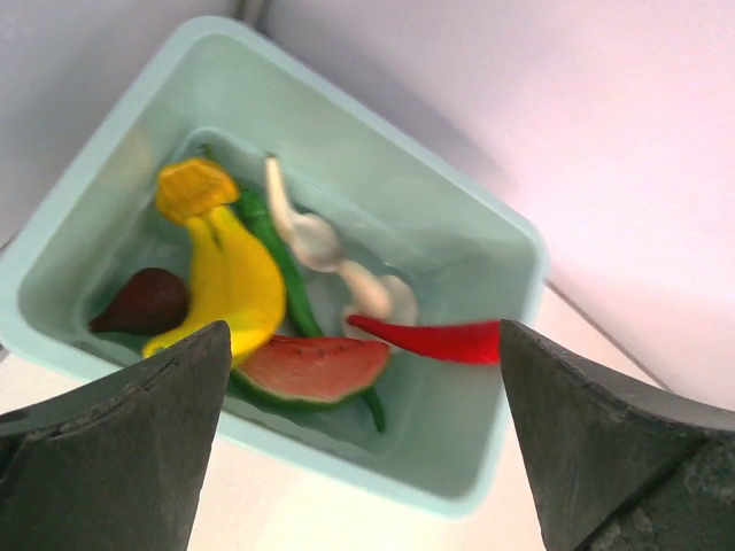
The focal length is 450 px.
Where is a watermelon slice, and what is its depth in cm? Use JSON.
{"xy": [310, 367], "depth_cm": 34.7}
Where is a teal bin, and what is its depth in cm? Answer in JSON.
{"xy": [481, 218], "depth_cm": 33.7}
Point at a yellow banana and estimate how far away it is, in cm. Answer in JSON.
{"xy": [236, 288], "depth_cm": 30.9}
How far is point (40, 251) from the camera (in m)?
0.202
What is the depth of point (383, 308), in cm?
39.1
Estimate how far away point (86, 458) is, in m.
0.073
